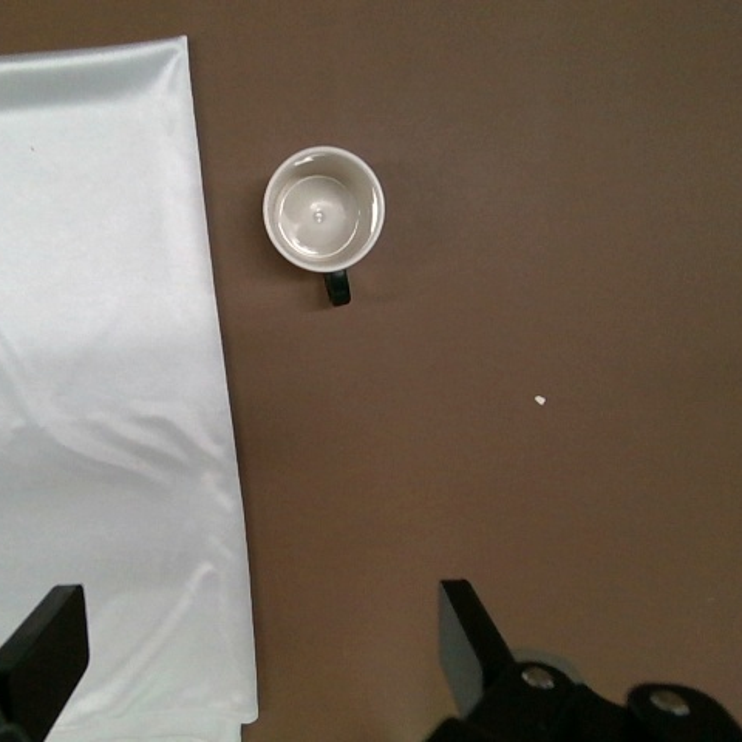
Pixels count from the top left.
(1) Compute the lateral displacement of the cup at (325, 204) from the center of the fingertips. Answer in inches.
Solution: 1.4 inches to the right, approximately.
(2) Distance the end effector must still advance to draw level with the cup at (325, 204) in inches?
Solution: Close to 15.9 inches.
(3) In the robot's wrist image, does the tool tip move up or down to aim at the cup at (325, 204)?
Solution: Shift up.
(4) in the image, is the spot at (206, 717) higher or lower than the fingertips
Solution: In the image, the spot at (206, 717) appears lower than the fingertips.
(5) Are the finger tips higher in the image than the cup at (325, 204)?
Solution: No.
